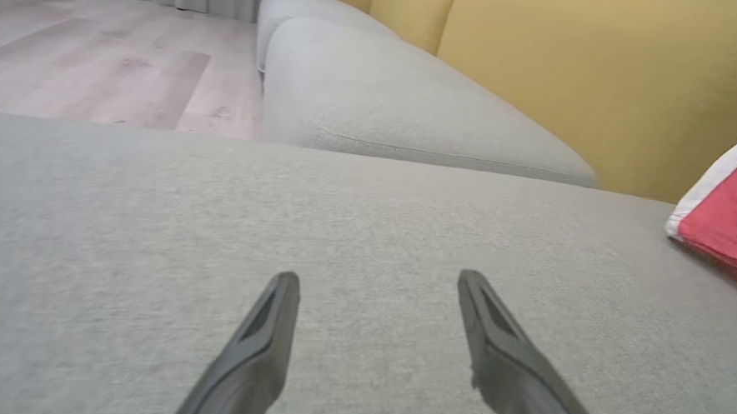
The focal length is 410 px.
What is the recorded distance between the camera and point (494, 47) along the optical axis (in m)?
1.239

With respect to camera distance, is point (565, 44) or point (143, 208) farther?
point (565, 44)

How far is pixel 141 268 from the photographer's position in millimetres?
191

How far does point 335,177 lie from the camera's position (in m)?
0.333

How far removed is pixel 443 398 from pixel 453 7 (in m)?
1.629

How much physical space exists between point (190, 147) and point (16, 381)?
8.79 inches

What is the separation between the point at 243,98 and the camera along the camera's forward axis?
1.679 metres

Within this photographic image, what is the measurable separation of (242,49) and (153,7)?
3.466 feet

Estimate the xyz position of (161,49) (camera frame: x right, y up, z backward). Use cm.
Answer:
(-98.4, 74.6, -202.4)

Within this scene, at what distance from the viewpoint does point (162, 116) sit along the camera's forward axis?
1.345 metres

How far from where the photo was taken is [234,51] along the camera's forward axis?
2.355 metres

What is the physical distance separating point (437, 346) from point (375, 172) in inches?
7.85

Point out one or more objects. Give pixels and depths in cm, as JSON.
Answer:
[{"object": "yellow backrest", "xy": [634, 59], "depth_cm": 76.9}]

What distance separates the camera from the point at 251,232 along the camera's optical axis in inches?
9.23

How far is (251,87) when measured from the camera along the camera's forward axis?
184.8 cm

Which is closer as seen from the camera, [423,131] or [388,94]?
[423,131]

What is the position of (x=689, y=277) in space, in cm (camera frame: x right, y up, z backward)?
(26.2, -5.7, -31.8)

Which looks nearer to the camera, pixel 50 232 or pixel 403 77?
pixel 50 232
